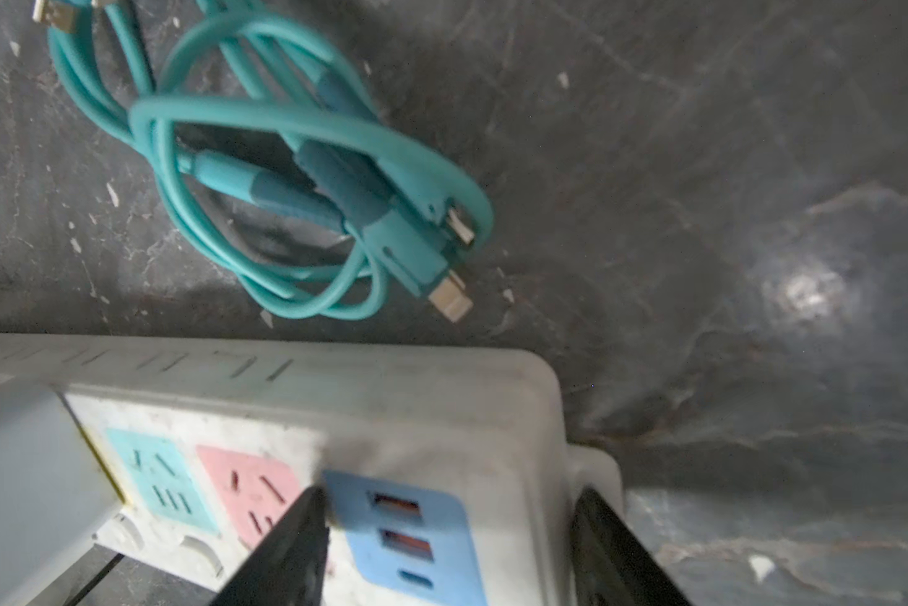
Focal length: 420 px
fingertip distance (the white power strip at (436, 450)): 3.0 centimeters
